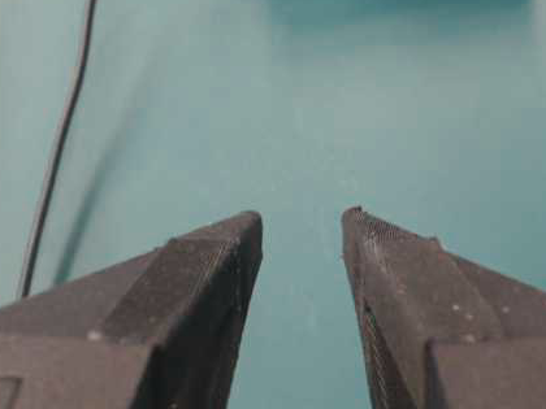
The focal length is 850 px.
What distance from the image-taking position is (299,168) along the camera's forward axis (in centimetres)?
28.7

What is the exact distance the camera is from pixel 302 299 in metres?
0.260

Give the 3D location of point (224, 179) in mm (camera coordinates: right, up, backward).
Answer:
(-16, 8, -284)

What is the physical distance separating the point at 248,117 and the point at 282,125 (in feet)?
0.041

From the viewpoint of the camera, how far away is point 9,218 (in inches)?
10.89

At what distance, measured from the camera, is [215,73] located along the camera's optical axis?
31.0cm

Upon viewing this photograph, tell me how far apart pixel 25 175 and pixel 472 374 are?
0.232 meters

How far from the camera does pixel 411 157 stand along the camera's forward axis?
288mm

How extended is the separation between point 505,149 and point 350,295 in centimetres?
7.9

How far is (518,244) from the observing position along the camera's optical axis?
0.268m

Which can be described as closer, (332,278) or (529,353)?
(529,353)

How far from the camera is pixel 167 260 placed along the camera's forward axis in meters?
0.115

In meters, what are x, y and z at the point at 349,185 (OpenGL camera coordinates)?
(0.025, 0.007, -0.283)

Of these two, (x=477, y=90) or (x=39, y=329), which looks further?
(x=477, y=90)

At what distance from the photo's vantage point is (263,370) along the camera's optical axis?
24.7cm

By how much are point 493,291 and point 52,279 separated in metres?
0.191

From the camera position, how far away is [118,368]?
0.259 ft

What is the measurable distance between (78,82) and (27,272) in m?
0.078

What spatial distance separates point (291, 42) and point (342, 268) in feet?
0.321

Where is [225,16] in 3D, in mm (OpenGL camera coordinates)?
(-18, 72, -326)
